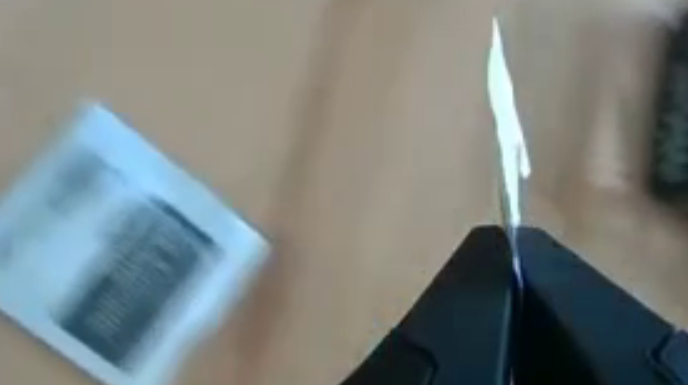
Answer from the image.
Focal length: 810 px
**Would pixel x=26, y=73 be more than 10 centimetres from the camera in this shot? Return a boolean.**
True

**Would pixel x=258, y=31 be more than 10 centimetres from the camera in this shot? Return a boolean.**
True

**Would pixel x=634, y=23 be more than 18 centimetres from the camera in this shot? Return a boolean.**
True

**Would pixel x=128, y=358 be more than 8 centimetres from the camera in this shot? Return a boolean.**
True

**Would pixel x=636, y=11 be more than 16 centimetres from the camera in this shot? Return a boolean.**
True

